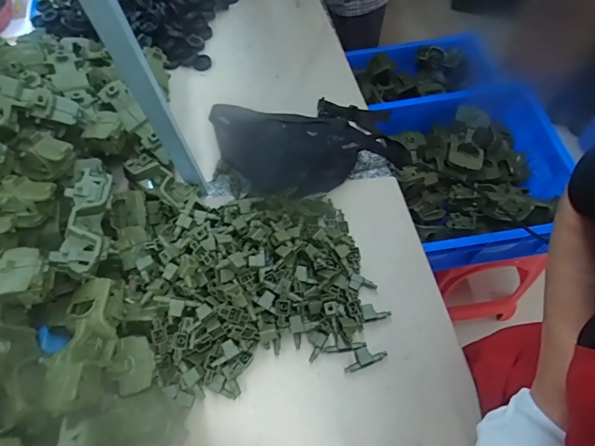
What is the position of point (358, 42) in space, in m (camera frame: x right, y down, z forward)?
(0.209, -0.624, 1.404)

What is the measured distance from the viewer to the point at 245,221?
0.68 metres

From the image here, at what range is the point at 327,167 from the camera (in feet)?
2.40

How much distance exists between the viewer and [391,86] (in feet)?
4.30

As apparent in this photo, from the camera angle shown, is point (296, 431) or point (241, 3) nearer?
point (296, 431)

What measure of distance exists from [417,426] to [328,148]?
468 millimetres

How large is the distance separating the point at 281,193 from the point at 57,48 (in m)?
0.61

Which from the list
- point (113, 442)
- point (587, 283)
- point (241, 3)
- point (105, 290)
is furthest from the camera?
point (241, 3)

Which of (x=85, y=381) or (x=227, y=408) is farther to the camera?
(x=227, y=408)

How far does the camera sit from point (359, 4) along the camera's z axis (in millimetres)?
1227

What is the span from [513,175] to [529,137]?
0.12 m

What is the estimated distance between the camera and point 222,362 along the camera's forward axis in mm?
601

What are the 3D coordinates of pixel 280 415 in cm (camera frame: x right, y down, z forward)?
(-2.5, 28.2, 59.2)

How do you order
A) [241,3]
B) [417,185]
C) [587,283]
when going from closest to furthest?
[587,283] → [417,185] → [241,3]

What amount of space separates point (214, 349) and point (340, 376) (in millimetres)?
194

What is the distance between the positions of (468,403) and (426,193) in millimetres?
482

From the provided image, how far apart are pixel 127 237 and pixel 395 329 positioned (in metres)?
0.47

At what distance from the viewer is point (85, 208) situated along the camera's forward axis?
623mm

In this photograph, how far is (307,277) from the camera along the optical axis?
0.66 metres

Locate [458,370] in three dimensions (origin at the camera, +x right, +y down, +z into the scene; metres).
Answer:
(0.237, 0.217, 0.600)

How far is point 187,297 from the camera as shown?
0.61 metres

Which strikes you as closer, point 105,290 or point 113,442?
point 113,442

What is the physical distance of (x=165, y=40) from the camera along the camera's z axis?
0.94 m
